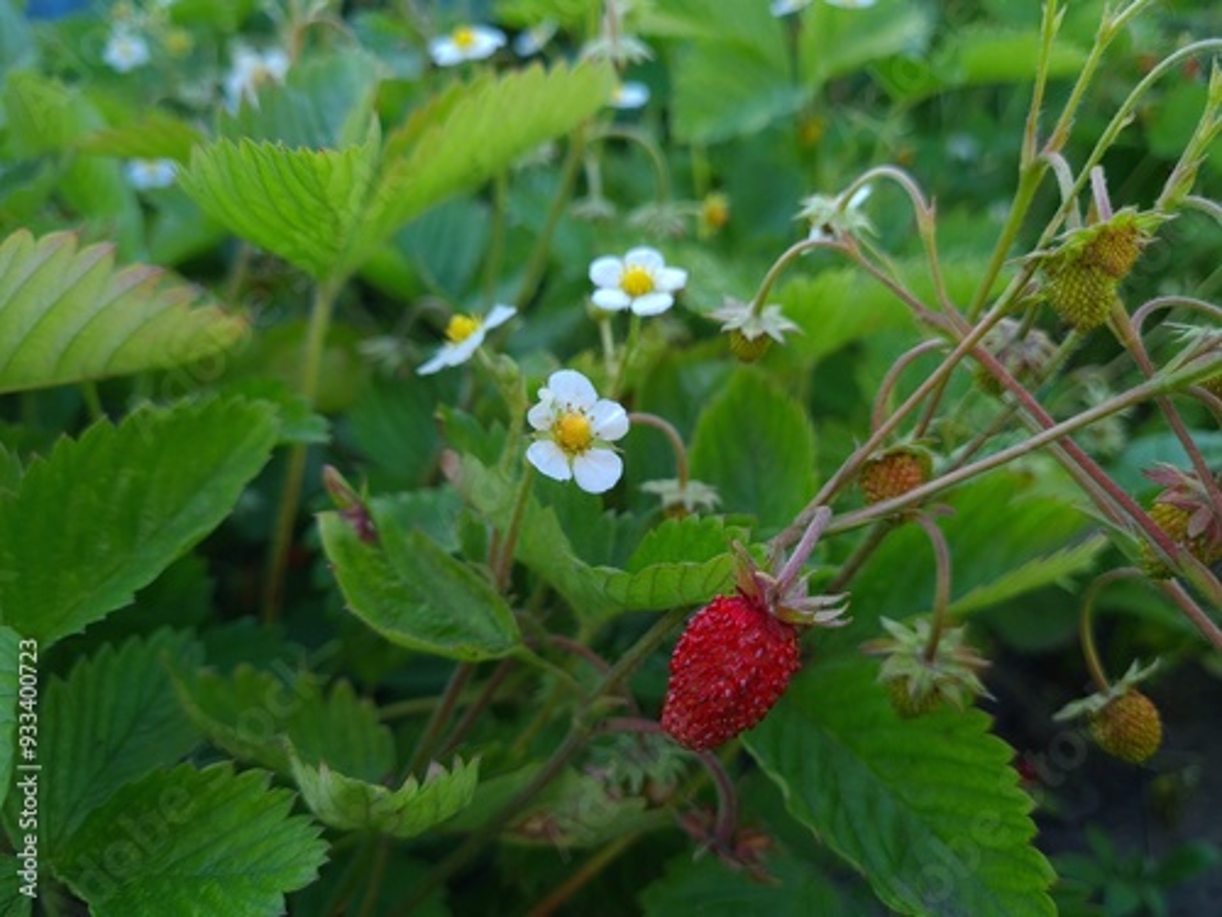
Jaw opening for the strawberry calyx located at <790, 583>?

13 millimetres

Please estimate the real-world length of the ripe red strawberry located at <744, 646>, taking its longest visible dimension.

27 millimetres

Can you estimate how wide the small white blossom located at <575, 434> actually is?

13 millimetres

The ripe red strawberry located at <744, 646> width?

11 millimetres

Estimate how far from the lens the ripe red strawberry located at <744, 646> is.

210 millimetres

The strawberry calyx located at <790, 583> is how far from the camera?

212 millimetres

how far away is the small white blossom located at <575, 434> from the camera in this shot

229 millimetres

